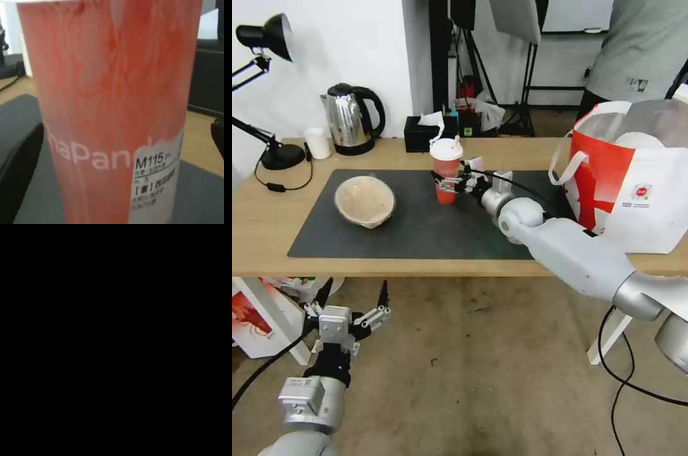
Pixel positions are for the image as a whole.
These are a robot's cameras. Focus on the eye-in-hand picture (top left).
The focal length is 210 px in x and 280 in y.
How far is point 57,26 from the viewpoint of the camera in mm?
62

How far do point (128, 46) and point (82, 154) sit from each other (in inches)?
1.48

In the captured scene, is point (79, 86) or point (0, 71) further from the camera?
point (0, 71)

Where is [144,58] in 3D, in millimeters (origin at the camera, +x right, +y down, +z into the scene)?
(10, -12, 63)

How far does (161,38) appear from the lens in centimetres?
6.2

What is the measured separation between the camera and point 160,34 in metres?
0.061

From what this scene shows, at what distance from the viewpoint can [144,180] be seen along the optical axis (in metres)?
0.084

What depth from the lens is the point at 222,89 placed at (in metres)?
0.349

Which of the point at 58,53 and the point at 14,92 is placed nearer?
the point at 58,53

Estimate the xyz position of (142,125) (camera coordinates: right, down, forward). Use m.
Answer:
(0.011, 0.004, 0.074)

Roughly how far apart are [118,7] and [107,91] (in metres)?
0.020

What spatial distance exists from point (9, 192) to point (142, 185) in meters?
0.057

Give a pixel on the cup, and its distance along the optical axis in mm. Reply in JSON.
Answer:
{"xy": [109, 122], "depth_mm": 72}

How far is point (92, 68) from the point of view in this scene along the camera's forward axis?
0.210 ft

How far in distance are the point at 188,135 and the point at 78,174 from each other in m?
0.285

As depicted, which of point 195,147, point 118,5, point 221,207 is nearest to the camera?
point 118,5

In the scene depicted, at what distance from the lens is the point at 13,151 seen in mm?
95

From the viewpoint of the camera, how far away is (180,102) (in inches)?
3.17
